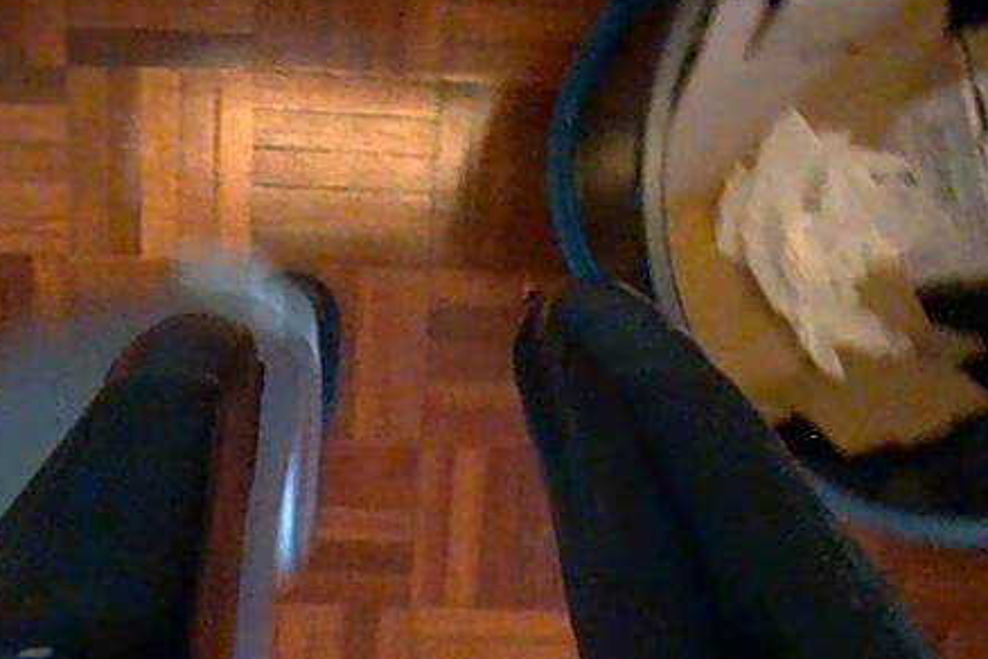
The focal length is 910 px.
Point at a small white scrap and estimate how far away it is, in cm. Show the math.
Location: (824, 211)
Opposite edges: (768, 299), (915, 177)
Apparent size = √((915 - 768)² + (299 - 177)²) = 191 px
Real size ≈ 10.2 cm
Depth = focal length · real size / apparent size = 910 · 10.2 / 191 = 48.6 cm
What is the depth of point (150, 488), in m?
0.07
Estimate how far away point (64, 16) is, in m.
0.59
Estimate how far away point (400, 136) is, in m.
0.62
